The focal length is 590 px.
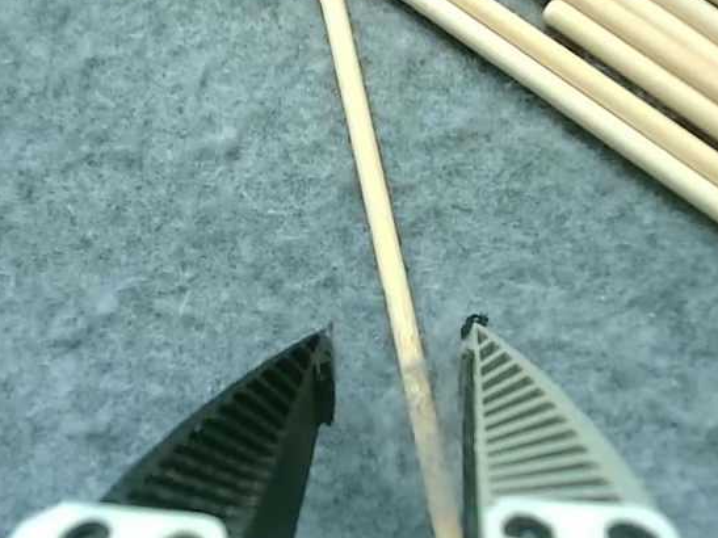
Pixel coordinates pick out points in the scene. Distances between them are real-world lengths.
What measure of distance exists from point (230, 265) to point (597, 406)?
0.089m

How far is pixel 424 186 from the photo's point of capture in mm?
139

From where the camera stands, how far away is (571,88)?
0.428 feet

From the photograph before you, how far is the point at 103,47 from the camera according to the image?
152 mm

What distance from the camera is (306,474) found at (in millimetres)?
113

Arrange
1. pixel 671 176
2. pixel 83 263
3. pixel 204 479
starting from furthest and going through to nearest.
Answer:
pixel 83 263 → pixel 671 176 → pixel 204 479

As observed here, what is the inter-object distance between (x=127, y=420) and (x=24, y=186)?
6.6 centimetres

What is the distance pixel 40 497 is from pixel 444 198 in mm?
122

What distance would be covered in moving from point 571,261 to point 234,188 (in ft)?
0.266

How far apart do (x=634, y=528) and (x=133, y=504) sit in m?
0.065

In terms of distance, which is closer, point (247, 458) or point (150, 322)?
point (247, 458)

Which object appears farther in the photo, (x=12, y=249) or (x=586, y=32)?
(x=12, y=249)

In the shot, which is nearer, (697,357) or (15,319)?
(697,357)

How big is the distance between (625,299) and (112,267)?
121mm

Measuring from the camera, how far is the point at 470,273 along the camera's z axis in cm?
13.6

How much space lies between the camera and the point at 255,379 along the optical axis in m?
0.110

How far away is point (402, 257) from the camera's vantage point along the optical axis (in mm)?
138

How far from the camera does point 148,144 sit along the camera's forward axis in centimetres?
14.9

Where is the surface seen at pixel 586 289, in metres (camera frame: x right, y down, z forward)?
(0.050, 0.004, 0.132)

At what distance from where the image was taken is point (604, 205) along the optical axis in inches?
5.24

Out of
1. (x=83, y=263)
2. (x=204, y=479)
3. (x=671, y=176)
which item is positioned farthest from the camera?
(x=83, y=263)

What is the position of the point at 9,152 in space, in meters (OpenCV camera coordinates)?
(-0.091, -0.030, 0.154)

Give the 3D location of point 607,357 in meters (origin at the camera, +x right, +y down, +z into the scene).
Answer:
(0.054, 0.019, 0.130)
